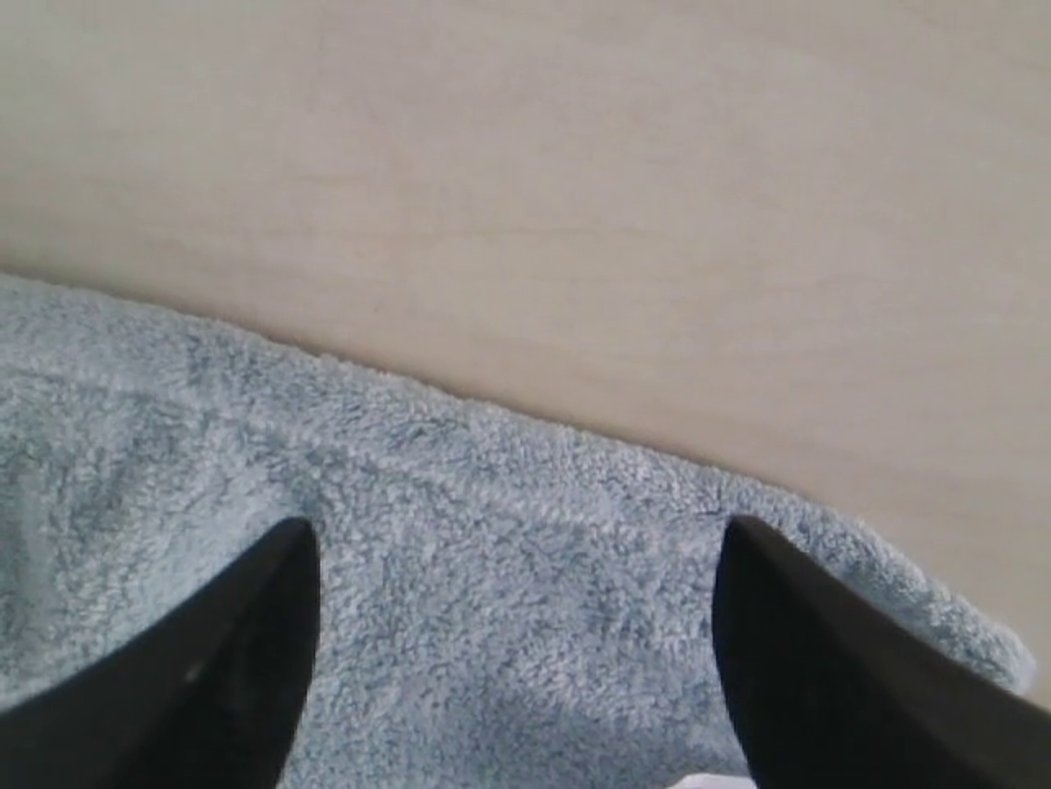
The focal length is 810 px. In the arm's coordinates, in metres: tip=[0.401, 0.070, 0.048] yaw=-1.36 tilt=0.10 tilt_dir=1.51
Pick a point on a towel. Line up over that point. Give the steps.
Towel: at (519, 562)
Where the gripper would land: (540, 435)
Error right in the image ≈ -0.004 m
Error up in the image ≈ -0.031 m
Image right, in the arm's axes = (cos(yaw), sin(yaw)) = (cos(-1.36), sin(-1.36)) = (0.209, -0.978)
Image up, in the arm's axes = (-sin(yaw), cos(yaw)) = (0.978, 0.209)
Move = error right · image right + error up · image up = -0.004 · (0.209, -0.978) + (-0.031) · (0.978, 0.209) = (-0.031, -0.003) m
New position = tip + move = (0.401, 0.070) + (-0.031, -0.003) = (0.370, 0.067) m
Length of the move = √((-0.031)² + (-0.003)²) = 0.031 m
Already lined up (within 0.02 m)? 0.031 ≥ 0.02, so no
